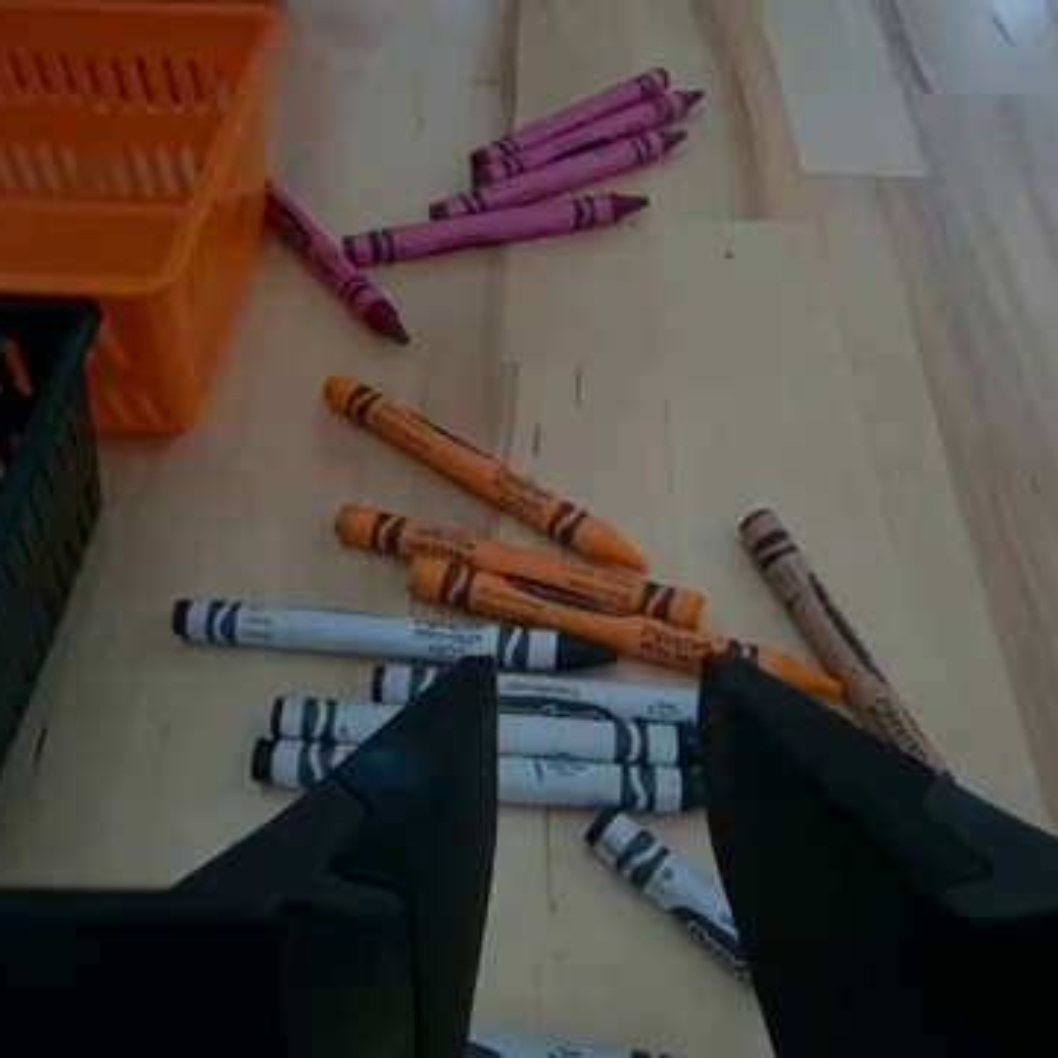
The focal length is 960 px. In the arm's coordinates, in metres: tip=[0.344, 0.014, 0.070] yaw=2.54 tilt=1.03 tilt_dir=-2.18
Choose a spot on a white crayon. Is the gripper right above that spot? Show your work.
White crayon: pixel (612, 739)
Where the gripper would land: (560, 910)
Offset right in the picture ~ 0.010 m
Offset up in the picture ~ 0.030 m
Picture right, in the arm's axes = (cos(yaw), sin(yaw)) = (cos(2.54), sin(2.54)) = (-0.824, 0.566)
Picture up, in the arm's axes = (-sin(yaw), cos(yaw)) = (-0.566, -0.824)
Move = offset right * picture right + offset up * picture up = 0.010 * (-0.824, 0.566) + 0.030 * (-0.566, -0.824) = (-0.025, -0.019) m
Target = tip + move = (0.344, 0.014) + (-0.025, -0.019) = (0.319, -0.005) m
Distance to move = sqrt((-0.025)**2 + (-0.019)**2) = 0.031 m
Lined up (within 0.02 m)? 0.031 >= 0.02, so no
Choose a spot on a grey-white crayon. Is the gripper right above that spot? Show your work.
Grey-white crayon: pixel (627, 847)
Where the gripper would land: (560, 910)
Offset right in the picture ~ 0.012 m
Offset up in the picture ~ 0.009 m
Picture right, in the arm's axes = (cos(yaw), sin(yaw)) = (cos(2.54), sin(2.54)) = (-0.824, 0.566)
Picture up, in the arm's axes = (-sin(yaw), cos(yaw)) = (-0.566, -0.824)
Move = offset right * picture right + offset up * picture up = 0.012 * (-0.824, 0.566) + 0.009 * (-0.566, -0.824) = (-0.015, -0.001) m
Target = tip + move = (0.344, 0.014) + (-0.015, -0.001) = (0.329, 0.013) m
Distance to move = sqrt((-0.015)**2 + (-0.001)**2) = 0.015 m
Lined up (within 0.02 m)? 0.015 < 0.02, so yes
